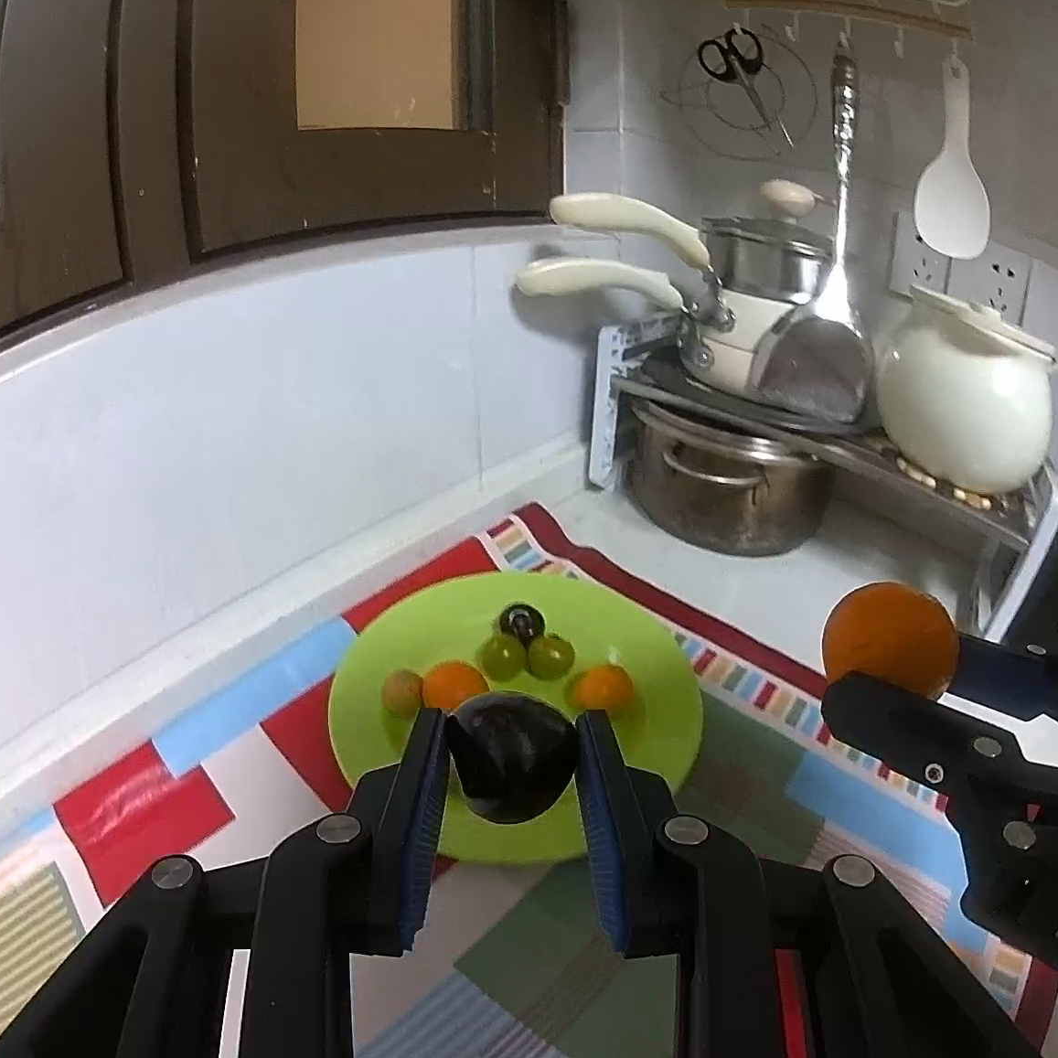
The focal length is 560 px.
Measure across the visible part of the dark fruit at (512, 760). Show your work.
Actual size: about 2.8 cm
Edge pixels: (512, 691), (512, 825)
Size in pixels = 825 - 691 = 134 px
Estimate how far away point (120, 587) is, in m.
0.264
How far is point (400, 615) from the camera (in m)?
0.380
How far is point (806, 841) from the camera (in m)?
0.258
